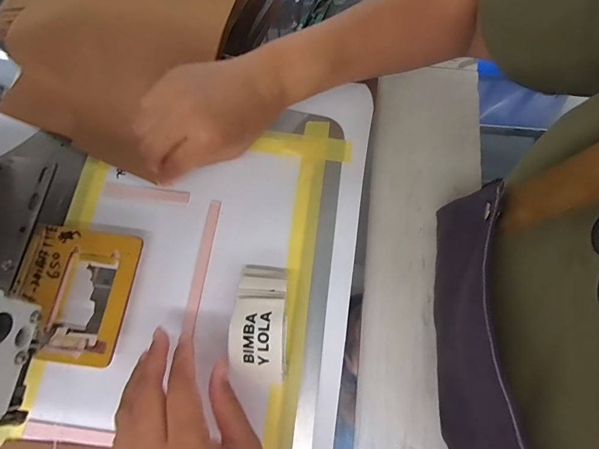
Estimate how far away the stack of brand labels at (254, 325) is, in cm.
28.3
